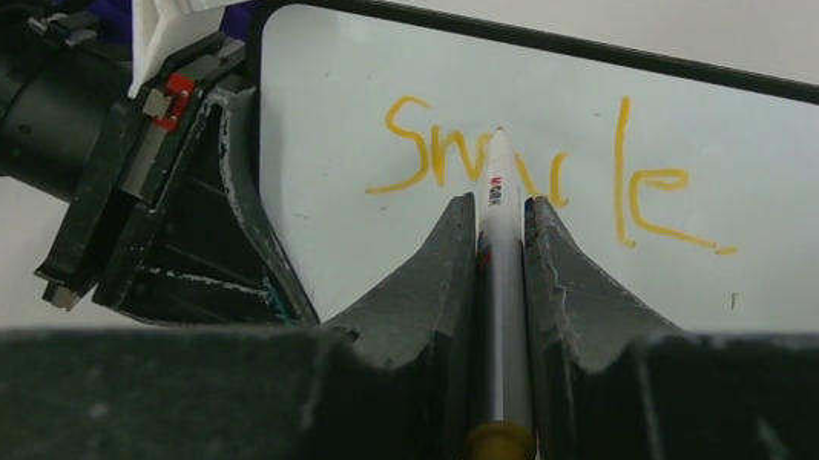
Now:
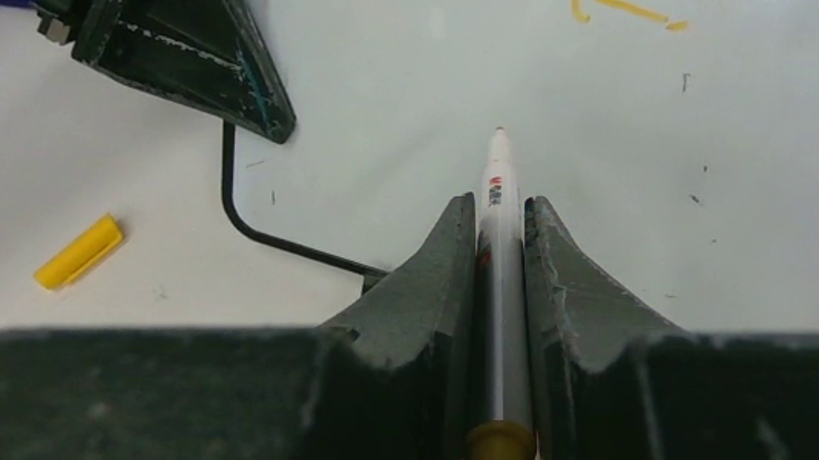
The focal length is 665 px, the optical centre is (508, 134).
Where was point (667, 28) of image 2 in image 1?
[715, 254]
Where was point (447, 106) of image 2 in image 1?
hidden
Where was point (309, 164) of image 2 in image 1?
hidden
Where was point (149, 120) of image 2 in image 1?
hidden
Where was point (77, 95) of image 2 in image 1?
hidden
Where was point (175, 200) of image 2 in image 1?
hidden
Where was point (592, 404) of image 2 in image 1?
on the gripper
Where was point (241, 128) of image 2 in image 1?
hidden
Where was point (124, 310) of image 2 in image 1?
out of view
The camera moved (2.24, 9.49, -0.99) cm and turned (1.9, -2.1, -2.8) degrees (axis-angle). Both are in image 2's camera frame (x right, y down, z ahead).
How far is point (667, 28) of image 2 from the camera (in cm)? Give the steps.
In image 1: (715, 254)
Lens distortion: small
With the camera's turn undone = (715, 254) rotated by (-1.9, 2.1, 2.8) degrees = (737, 289)
Parallax in y = 289 - 28 = 261 px
Pixels from centre = 289 - 134 = 155 px
Depth = (focal length * move down - pixels from centre * move ahead) / parallax = (665 * 9.49 - 155 * (-0.99)) / 261 = (6310.85 - (-153.45)) / 261 = 6464.3 / 261 = 24.8 cm
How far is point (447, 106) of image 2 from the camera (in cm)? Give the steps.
In image 1: hidden, so can't triangulate
Depth: about 27.1 cm
